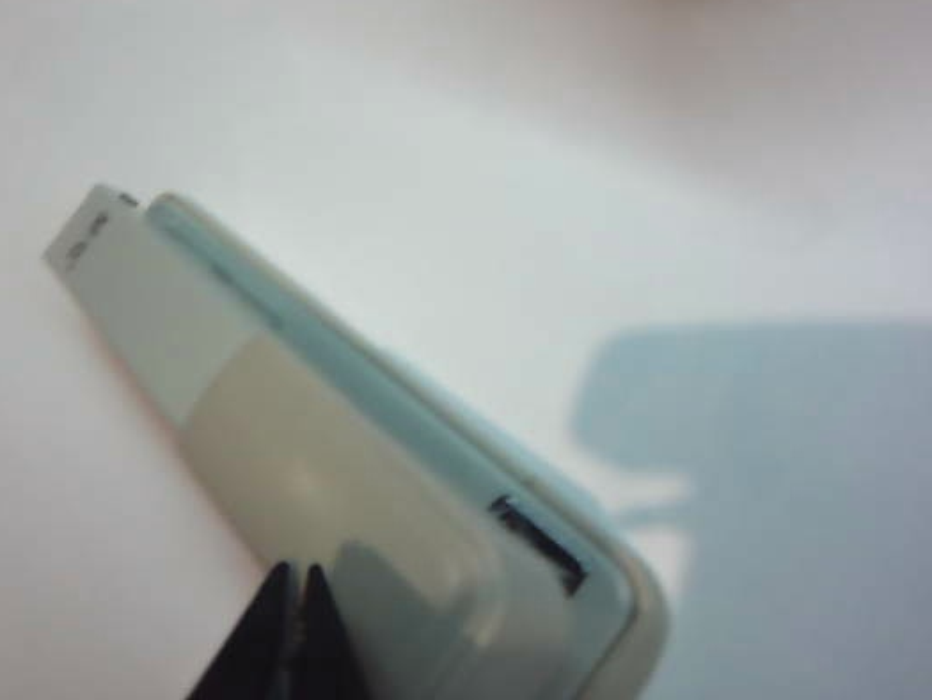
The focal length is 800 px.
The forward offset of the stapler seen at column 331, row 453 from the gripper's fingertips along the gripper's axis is 0.03 m.
